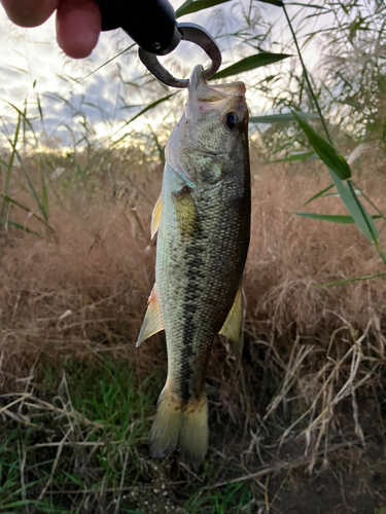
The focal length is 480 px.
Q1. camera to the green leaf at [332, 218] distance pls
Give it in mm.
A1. Approximately 486 millimetres

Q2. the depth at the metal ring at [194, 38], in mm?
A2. Approximately 325 millimetres

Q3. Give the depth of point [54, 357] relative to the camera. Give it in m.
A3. Approximately 0.636 metres

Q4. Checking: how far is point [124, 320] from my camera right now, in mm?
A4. Approximately 655 millimetres

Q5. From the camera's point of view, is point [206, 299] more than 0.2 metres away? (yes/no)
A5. Yes

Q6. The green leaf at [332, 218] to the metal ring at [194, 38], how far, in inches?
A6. Approximately 9.4 inches

